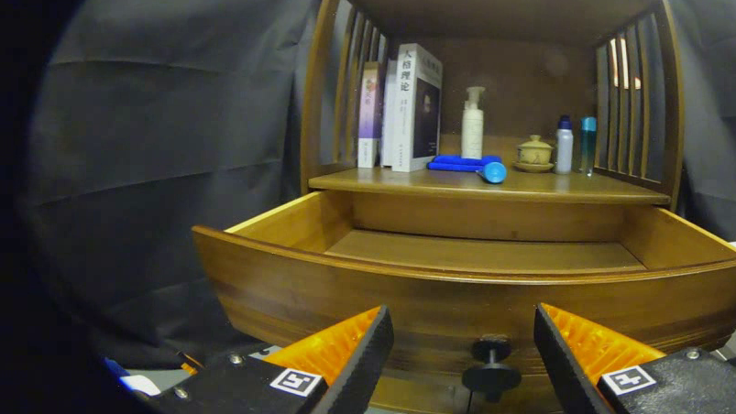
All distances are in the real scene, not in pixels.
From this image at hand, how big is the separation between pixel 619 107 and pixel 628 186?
21.2 centimetres

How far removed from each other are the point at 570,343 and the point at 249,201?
1.01 m

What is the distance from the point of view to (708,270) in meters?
0.09

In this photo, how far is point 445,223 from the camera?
47.1 centimetres

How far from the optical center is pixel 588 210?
1.236 ft

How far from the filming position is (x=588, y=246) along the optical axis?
37.2 cm

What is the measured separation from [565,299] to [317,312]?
153 millimetres

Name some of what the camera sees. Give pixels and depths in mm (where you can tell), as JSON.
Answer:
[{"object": "small dark round knob", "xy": [491, 374]}, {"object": "brown wooden drawer", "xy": [417, 301], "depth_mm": 158}, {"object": "desk", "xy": [563, 188]}]

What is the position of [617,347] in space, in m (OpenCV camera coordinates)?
(0.087, 0.067, 0.073)

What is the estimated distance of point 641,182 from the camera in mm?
328

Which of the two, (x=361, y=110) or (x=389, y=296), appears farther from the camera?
(x=361, y=110)

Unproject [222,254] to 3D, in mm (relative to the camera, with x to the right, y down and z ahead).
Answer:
(-116, 42, 212)

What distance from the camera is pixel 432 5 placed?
42.7cm

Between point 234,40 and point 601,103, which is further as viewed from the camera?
point 234,40

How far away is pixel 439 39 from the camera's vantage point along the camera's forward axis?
24.22 inches

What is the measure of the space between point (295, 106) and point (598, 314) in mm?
1080

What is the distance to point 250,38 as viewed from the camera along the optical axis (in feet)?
2.88

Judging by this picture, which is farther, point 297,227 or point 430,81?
point 430,81
